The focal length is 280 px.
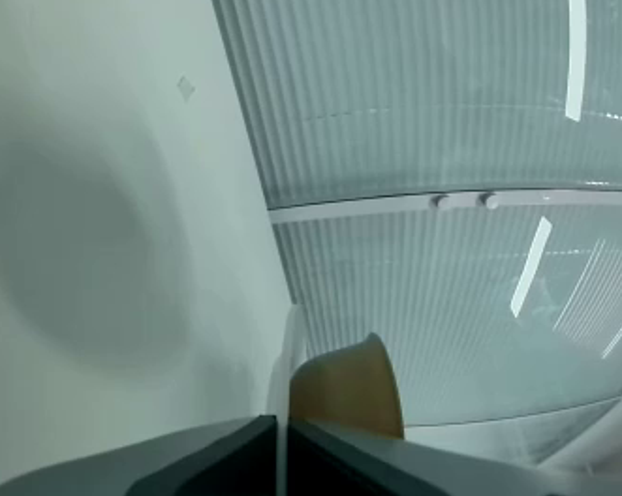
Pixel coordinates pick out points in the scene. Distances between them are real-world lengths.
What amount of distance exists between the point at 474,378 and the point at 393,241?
69.5cm

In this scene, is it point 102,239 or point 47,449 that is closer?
point 47,449

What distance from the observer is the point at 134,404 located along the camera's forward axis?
158 mm

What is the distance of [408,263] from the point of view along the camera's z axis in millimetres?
672

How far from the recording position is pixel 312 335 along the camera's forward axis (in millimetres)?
830

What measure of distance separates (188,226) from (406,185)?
1.501ft

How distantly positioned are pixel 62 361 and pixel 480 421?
1.555 meters

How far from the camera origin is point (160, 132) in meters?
0.227

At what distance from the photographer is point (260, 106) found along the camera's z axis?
1.667 feet

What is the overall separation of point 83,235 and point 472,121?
61.6cm

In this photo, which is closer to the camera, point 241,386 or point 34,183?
point 34,183

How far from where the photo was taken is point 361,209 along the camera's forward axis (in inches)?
23.24

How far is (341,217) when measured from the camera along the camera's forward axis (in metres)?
0.600

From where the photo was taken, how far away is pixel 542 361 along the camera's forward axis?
2.786 feet

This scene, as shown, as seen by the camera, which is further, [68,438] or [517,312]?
[517,312]

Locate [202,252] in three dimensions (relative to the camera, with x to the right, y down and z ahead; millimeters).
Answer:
(-114, 3, 284)

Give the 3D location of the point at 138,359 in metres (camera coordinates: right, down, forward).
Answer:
(-0.124, 0.079, 0.172)

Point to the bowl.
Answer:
(352, 389)
